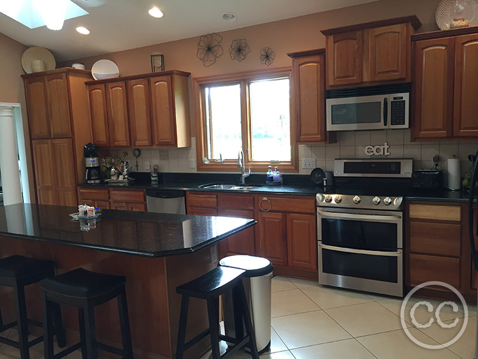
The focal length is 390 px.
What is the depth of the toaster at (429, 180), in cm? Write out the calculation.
Endpoints: (411, 179), (443, 179)
Physical size ≈ 28.1 cm
Size in the image = 443 − 411 = 32 px
Distance from the camera = focal length × physical size ÷ size in the image = 390 × 28.1 ÷ 32 = 342.5 cm
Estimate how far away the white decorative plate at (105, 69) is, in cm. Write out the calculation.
Endpoints: (90, 69), (119, 70)
Physical size ≈ 38.1 cm
Size in the image = √((119 − 90)² + (70 − 69)²) = 29 px
Distance from the camera = focal length × physical size ÷ size in the image = 390 × 38.1 ÷ 29 = 512.4 cm
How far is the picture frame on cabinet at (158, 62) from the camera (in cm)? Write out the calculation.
Endpoints: (157, 54), (157, 72)
Physical size ≈ 22.3 cm
Size in the image = 72 − 54 = 18 px
Distance from the camera = focal length × physical size ÷ size in the image = 390 × 22.3 ÷ 18 = 483.2 cm
